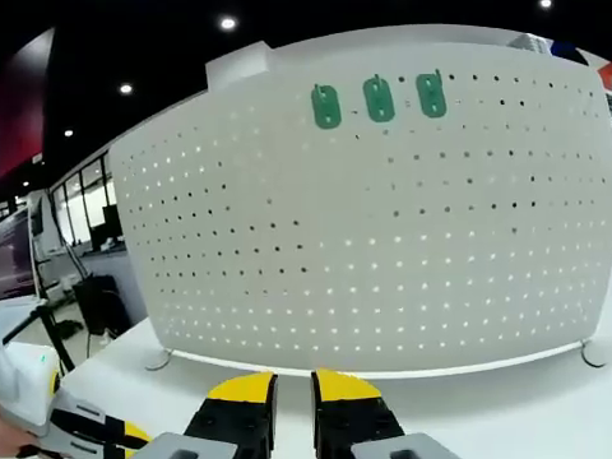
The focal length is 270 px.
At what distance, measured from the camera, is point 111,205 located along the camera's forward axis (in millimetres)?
2298

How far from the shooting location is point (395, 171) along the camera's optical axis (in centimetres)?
24.3

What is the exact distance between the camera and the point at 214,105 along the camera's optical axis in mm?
275

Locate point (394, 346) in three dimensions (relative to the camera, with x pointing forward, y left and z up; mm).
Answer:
(283, -105, -135)

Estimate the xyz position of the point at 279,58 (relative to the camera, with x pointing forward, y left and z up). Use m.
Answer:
(2.549, 0.264, 1.911)

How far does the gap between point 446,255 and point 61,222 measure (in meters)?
6.627

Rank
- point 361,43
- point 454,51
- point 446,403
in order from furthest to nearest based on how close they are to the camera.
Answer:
point 361,43 > point 446,403 > point 454,51

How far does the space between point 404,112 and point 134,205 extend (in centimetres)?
37.6

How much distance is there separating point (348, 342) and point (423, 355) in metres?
0.095

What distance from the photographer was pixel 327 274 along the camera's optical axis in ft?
0.936

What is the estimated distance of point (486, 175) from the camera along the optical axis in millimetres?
217

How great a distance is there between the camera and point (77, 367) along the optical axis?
33.2cm

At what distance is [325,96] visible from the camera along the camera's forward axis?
0.243 meters

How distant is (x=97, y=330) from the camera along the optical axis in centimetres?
191.1

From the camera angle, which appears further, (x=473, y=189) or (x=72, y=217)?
(x=72, y=217)

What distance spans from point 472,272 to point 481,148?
4.94 inches

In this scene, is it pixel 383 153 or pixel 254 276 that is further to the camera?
pixel 254 276

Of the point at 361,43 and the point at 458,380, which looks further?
the point at 361,43

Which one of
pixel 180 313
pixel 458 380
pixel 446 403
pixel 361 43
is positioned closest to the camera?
pixel 446 403

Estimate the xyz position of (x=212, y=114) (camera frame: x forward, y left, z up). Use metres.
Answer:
(0.278, 0.106, 0.135)

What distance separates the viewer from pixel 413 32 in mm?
2128

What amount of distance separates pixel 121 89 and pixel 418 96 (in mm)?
4141

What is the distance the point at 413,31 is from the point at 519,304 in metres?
3.047
